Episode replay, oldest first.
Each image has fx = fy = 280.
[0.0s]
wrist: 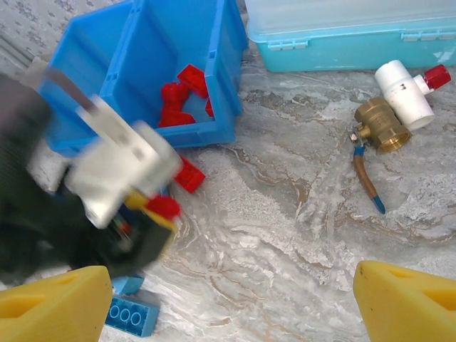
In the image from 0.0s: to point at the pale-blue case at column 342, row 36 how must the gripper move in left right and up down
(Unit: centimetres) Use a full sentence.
Lining the jaws up with the pale-blue case at column 342, row 36 requires a translation of 13.5 centimetres to the right and 7.7 centimetres up.
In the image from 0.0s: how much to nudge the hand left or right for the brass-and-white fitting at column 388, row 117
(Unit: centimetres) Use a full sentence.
The sideways correction needed to align the end effector with the brass-and-white fitting at column 388, row 117 is 17.4 centimetres to the right.
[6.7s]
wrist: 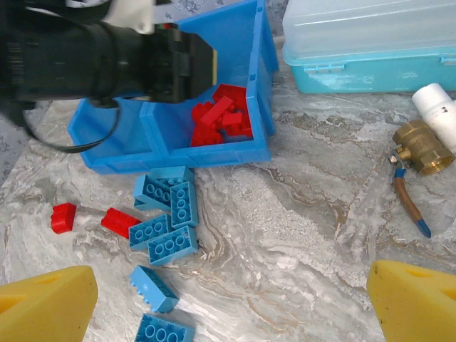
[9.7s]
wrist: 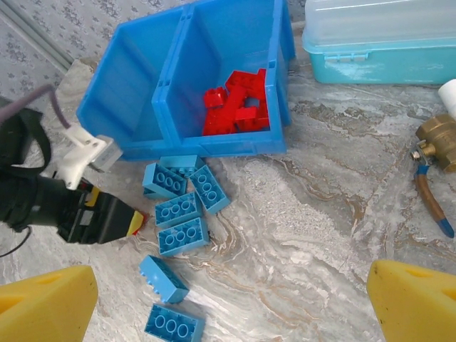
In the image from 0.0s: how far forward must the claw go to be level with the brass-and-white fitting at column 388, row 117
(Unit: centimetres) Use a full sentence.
Projected onto the approach axis, the distance from the fingertips to the brass-and-white fitting at column 388, row 117 comes to 22.7 centimetres.
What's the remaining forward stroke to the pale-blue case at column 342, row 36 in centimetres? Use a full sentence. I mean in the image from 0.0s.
Moving straight along its axis, the tool tip reaches the level of the pale-blue case at column 342, row 36 after 29.5 centimetres.
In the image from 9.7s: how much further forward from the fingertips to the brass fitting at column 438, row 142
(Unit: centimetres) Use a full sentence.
The along-axis distance from the fingertips to the brass fitting at column 438, row 142 works out to 20.9 centimetres.
